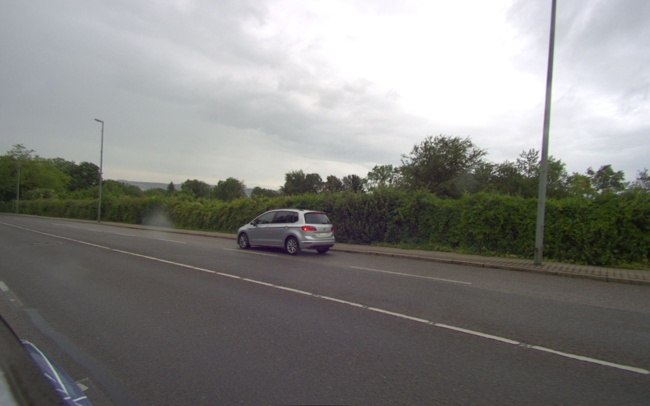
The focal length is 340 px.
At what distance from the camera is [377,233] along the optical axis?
1486 cm

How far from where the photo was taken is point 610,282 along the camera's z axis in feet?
25.8

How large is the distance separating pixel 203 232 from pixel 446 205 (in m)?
16.3

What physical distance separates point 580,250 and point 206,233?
790 inches

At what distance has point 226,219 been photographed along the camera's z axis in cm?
2208

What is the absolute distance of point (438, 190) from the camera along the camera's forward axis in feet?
52.9

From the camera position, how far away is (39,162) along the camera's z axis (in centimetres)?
6972

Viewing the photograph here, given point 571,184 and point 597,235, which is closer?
point 597,235

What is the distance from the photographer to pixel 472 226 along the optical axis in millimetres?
12229

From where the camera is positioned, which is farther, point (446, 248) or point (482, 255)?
point (446, 248)

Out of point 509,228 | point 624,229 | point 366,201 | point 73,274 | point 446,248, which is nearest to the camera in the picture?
point 73,274

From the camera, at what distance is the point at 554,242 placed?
34.8 feet

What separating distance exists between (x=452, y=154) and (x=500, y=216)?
5.15 metres

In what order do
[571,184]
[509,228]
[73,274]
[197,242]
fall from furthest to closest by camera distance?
[571,184] → [197,242] → [509,228] → [73,274]

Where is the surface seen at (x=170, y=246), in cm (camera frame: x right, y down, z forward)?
(-634, 183, 1434)

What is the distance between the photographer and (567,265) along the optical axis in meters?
9.77

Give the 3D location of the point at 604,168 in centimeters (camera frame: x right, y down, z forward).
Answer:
(4804, -537, 5699)

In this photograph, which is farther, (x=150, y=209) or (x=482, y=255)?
(x=150, y=209)

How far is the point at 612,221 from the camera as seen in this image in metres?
9.56

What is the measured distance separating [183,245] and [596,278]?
14061 mm

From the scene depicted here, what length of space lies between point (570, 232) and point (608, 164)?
62479 mm

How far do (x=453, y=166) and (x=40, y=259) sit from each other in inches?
650

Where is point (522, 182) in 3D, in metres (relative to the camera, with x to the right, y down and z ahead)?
(38.32, -3.49, 63.80)
